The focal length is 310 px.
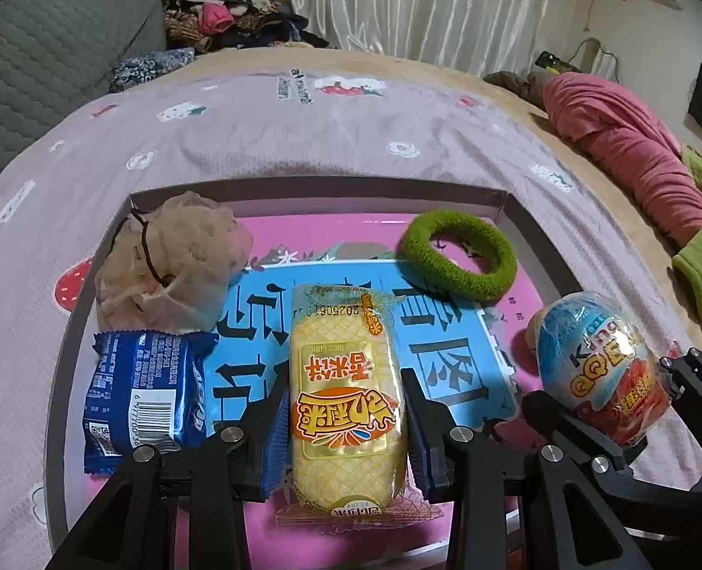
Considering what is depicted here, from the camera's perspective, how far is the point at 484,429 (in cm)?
13.3

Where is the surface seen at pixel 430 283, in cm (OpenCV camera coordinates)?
(5.1, -0.1, 19.1)

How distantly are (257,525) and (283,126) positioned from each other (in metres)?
0.352

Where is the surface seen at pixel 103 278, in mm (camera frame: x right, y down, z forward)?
(-126, -5, 119)

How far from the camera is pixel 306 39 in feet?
4.603

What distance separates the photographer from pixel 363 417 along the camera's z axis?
0.311ft

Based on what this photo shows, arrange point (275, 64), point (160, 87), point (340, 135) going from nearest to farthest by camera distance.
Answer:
1. point (340, 135)
2. point (160, 87)
3. point (275, 64)

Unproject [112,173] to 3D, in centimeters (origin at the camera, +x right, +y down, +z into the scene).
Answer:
(-24.3, -11.7, 22.7)

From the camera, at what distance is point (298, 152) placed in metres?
0.265

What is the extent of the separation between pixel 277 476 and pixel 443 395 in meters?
0.096

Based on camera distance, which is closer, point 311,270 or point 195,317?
point 195,317

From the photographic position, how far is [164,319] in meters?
0.132

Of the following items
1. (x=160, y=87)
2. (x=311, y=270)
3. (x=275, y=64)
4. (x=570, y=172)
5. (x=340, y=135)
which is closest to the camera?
(x=311, y=270)

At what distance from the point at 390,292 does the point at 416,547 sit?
0.457ft

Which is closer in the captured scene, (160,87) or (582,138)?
(160,87)

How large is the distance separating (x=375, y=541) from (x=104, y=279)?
177 millimetres

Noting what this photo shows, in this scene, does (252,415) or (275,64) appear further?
(275,64)

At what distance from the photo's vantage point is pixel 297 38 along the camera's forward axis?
4.287 ft

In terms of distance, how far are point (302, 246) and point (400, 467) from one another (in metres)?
0.146

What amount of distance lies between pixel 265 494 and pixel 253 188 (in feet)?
0.617

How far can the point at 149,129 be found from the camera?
292 mm

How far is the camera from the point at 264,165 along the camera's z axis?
9.15 inches

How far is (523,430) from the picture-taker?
132 mm
